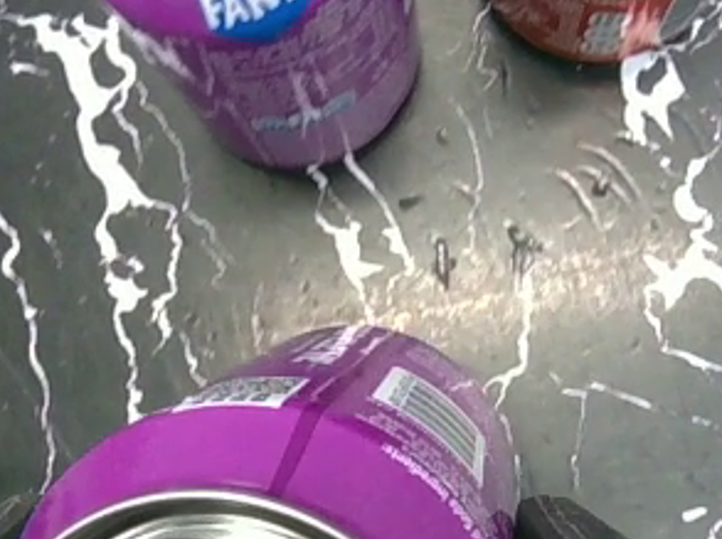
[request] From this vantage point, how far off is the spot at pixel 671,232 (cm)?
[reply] Looking through the camera, the spot at pixel 671,232 is about 26.4 cm away.
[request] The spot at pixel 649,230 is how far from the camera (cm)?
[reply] The depth of the spot at pixel 649,230 is 26.5 cm.
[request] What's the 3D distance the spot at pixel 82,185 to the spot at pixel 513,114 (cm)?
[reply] A string stretched from the spot at pixel 82,185 to the spot at pixel 513,114 would measure 12.3 cm.
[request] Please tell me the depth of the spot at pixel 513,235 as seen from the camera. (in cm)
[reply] Looking through the camera, the spot at pixel 513,235 is about 26.8 cm away.
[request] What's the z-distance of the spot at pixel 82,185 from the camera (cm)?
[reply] Along the camera's viewing axis, the spot at pixel 82,185 is 28.2 cm out.
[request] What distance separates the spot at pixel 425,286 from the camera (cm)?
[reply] The depth at the spot at pixel 425,286 is 26.8 cm.
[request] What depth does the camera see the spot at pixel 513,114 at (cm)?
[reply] The distance between the camera and the spot at pixel 513,114 comes out to 27.3 cm.
